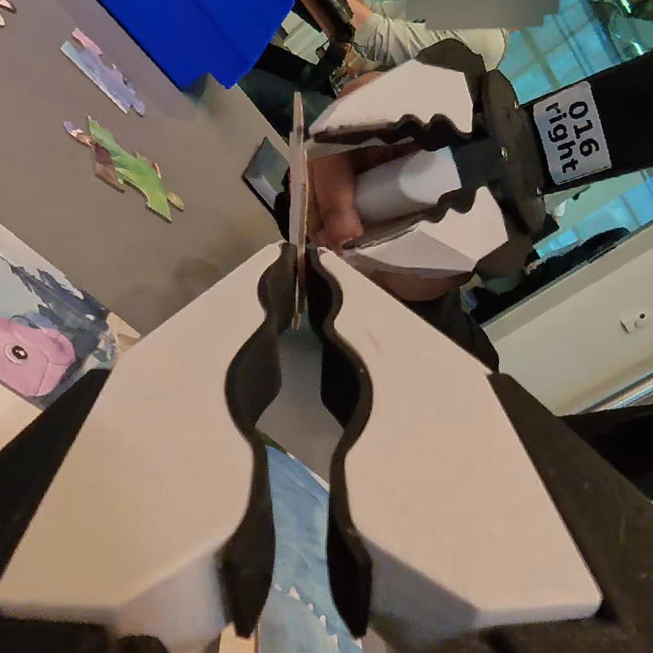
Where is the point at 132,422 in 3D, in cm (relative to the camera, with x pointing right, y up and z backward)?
(-2.6, -1.3, -8.6)

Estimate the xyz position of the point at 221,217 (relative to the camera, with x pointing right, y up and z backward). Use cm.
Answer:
(-6.4, 6.5, -38.0)

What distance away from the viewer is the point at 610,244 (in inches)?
136.26

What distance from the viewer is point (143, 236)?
11.22 inches

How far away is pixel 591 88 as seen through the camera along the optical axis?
0.895 ft

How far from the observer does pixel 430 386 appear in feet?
0.31

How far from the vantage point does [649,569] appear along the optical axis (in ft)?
0.23

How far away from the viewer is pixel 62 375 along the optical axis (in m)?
0.19

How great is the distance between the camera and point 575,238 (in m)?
4.44

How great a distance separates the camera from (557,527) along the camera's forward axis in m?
0.07

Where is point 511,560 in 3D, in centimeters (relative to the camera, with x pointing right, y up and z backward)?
(2.0, -2.5, -7.0)

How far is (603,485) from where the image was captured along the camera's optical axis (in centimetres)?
7.9
